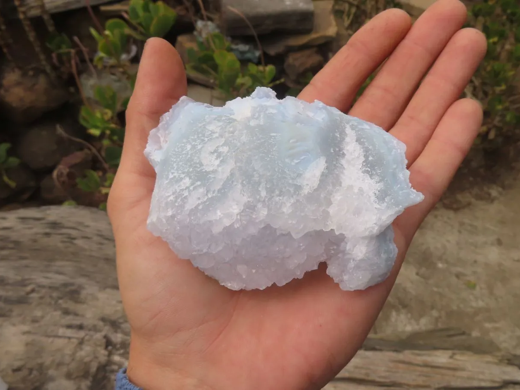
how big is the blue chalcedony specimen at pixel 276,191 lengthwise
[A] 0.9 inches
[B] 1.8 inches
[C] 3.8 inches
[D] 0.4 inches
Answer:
[C] 3.8 inches
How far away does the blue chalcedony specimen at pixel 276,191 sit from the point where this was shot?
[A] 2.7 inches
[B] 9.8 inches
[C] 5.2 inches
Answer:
[B] 9.8 inches
